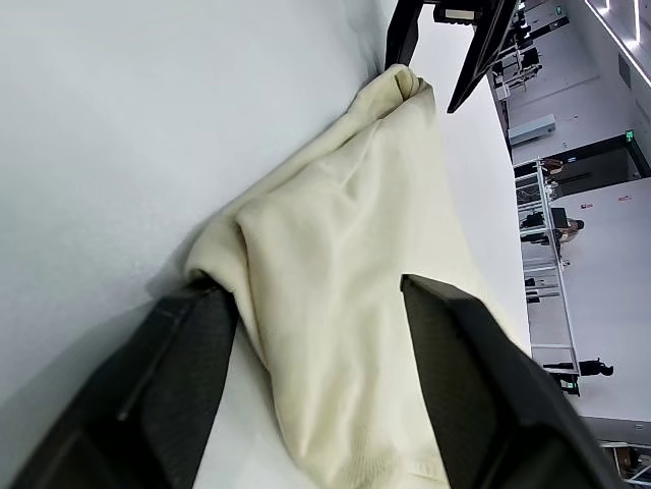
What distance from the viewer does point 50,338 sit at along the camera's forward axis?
63 millimetres

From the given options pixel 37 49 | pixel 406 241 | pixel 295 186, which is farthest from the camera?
pixel 406 241

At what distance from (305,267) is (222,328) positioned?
35 millimetres

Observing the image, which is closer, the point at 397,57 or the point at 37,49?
the point at 37,49

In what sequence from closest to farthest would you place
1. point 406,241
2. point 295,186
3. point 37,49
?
point 37,49, point 295,186, point 406,241

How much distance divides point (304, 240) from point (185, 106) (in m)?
0.055

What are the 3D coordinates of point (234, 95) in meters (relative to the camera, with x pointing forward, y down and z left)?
(0.110, -0.059, 0.032)

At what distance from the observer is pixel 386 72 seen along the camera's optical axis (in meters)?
0.195

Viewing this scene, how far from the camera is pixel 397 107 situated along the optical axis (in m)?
0.203

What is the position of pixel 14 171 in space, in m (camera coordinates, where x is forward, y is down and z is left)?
(0.061, -0.018, 0.062)

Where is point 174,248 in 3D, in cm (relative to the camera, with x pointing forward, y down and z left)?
(8.3, -0.4, 4.0)

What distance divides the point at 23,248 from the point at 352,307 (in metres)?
0.103

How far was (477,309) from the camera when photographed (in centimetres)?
6.9

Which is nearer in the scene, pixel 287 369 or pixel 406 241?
pixel 287 369

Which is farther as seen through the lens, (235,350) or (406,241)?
(406,241)

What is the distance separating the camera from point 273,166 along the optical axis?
11.7cm

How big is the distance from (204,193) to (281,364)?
56 mm

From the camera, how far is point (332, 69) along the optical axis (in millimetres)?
168

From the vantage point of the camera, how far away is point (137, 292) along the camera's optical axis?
76 millimetres

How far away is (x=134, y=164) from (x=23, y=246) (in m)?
0.031

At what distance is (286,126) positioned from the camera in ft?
0.421

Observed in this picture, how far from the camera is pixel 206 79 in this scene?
10.2 cm

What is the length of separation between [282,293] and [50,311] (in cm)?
5.4
